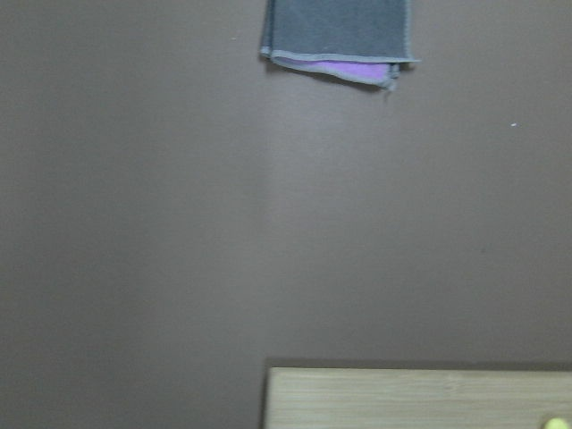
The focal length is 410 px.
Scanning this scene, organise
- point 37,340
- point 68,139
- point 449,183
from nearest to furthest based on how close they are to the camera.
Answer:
point 37,340 → point 68,139 → point 449,183

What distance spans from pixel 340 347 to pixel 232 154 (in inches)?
7.10

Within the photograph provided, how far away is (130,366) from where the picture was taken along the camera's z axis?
0.308m

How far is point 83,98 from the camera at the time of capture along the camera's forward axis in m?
0.330

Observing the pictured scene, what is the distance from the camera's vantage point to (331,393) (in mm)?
311

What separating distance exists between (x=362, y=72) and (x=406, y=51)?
4.9cm

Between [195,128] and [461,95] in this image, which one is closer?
[195,128]

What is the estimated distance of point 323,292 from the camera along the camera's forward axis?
337 millimetres

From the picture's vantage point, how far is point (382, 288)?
34.5cm

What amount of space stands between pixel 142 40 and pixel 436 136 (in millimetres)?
267

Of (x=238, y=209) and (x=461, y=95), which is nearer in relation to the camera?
(x=238, y=209)

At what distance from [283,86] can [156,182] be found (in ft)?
0.442

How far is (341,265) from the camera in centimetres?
34.3

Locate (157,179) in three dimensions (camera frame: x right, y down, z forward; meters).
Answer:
(-0.103, -0.027, 0.330)

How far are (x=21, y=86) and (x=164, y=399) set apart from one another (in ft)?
0.876

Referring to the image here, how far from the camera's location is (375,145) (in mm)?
362

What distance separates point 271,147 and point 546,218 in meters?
0.259

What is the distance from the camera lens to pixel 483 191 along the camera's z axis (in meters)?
0.371

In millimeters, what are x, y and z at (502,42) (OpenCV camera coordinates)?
(207, -164, 396)

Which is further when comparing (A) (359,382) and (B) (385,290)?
(B) (385,290)

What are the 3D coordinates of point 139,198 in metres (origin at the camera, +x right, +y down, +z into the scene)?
(-0.116, -0.011, 0.326)

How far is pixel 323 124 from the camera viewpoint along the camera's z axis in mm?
357

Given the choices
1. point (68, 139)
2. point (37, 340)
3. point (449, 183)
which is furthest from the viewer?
point (449, 183)
